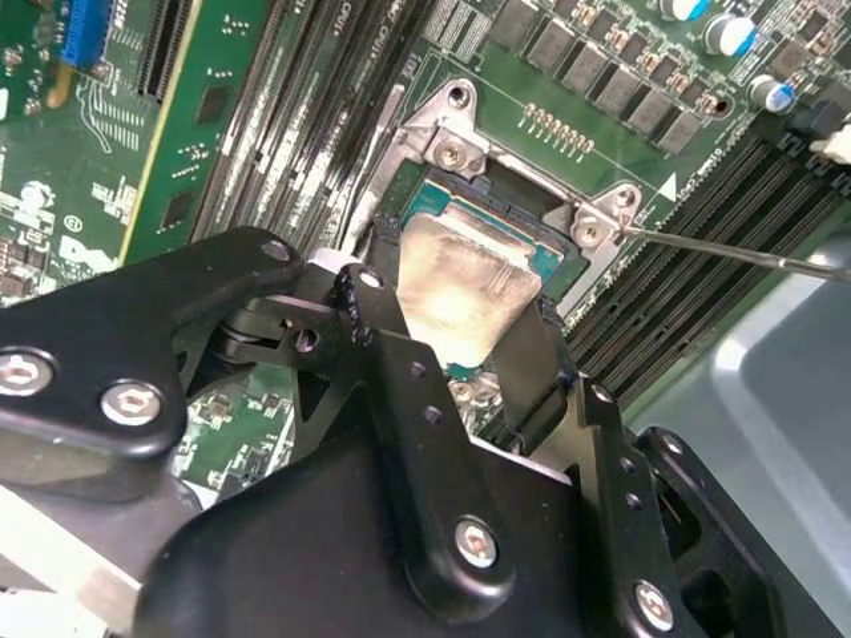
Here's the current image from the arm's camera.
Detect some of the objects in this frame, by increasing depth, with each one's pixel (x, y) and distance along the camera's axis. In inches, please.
- grey metal panel: [128, 536], 2.2 in
- thin metal rod: [763, 259], 4.3 in
- blue connector: [88, 23], 4.7 in
- black memory slot: [368, 75], 5.2 in
- black memory slot: [297, 85], 5.3 in
- black memory slot: [337, 95], 5.3 in
- black memory slot: [366, 113], 5.4 in
- green motherboard: [132, 130], 5.6 in
- black memory slot: [213, 215], 6.0 in
- grey metal panel: [767, 410], 6.2 in
- black memory slot: [669, 303], 6.7 in

